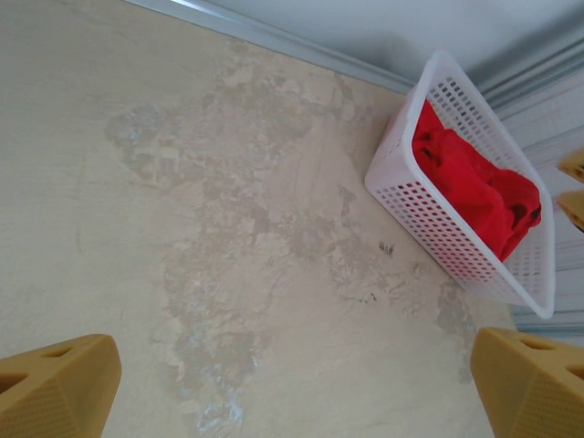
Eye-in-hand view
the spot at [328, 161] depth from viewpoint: 465mm.
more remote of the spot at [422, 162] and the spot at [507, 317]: The spot at [507, 317].
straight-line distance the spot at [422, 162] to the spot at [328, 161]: 125mm.
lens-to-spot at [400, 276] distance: 485mm.
